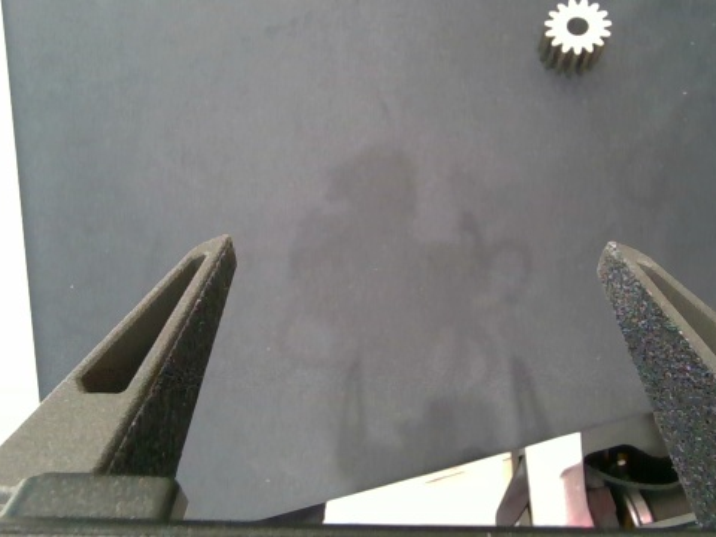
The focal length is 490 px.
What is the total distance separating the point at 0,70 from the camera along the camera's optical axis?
0.414 metres

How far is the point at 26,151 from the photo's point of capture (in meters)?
0.393

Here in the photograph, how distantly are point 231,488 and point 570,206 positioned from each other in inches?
11.40

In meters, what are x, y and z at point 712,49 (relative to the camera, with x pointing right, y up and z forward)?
(0.248, 0.153, 0.326)

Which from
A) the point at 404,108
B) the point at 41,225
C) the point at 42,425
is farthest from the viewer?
the point at 41,225

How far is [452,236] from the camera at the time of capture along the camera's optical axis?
0.327m

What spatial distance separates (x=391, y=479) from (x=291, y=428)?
0.071 meters

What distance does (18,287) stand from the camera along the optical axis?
36.8 cm

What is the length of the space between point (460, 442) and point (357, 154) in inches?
8.18

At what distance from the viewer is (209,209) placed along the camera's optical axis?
1.177 feet

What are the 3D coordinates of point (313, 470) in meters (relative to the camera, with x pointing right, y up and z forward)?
(-0.028, -0.129, 0.309)

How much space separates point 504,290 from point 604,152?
118 millimetres

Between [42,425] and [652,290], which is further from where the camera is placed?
[652,290]

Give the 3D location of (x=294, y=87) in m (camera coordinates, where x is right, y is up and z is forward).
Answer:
(-0.048, 0.138, 0.370)

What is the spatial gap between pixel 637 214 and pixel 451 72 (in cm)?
16.4

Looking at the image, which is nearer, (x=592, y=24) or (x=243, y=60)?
(x=592, y=24)

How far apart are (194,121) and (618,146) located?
1.015 ft

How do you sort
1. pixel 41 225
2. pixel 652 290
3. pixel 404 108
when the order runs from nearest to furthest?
1. pixel 652 290
2. pixel 404 108
3. pixel 41 225

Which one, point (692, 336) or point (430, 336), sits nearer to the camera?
point (692, 336)

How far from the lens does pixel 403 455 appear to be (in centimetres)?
30.2

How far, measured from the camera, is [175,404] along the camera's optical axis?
8.8 cm

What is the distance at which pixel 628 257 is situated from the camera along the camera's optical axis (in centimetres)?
11.1

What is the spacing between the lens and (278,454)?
31.5cm
